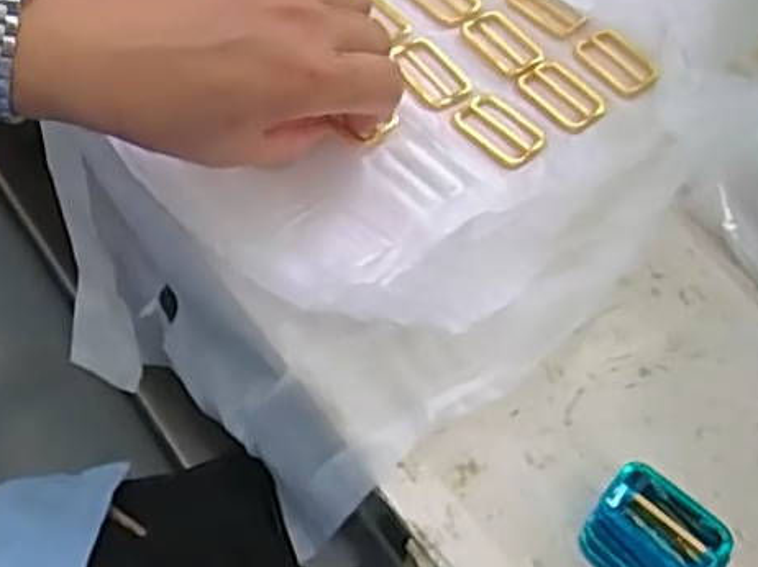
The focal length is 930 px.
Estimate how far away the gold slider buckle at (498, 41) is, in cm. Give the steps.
Edges: (473, 18), (530, 69)
True span ≈ 4.2 cm
Span in pixels = √((530 − 473)² + (69 − 18)²) = 76 px
Depth = focal length × true span / span in pixels = 930 × 4.2 / 76 = 51.4 cm
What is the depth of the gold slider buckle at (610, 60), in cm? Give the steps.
Edges: (582, 38), (645, 91)
True span ≈ 4.5 cm
Span in pixels = √((645 − 582)² + (91 − 38)²) = 82 px
Depth = focal length × true span / span in pixels = 930 × 4.5 / 82 = 51.0 cm
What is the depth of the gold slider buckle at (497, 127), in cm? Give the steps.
Edges: (464, 102), (533, 158)
True span ≈ 4.6 cm
Span in pixels = √((533 − 464)² + (158 − 102)²) = 89 px
Depth = focal length × true span / span in pixels = 930 × 4.6 / 89 = 48.1 cm
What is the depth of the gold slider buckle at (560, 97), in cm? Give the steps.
Edges: (529, 68), (594, 123)
True span ≈ 4.5 cm
Span in pixels = √((594 − 529)² + (123 − 68)²) = 85 px
Depth = focal length × true span / span in pixels = 930 × 4.5 / 85 = 49.2 cm
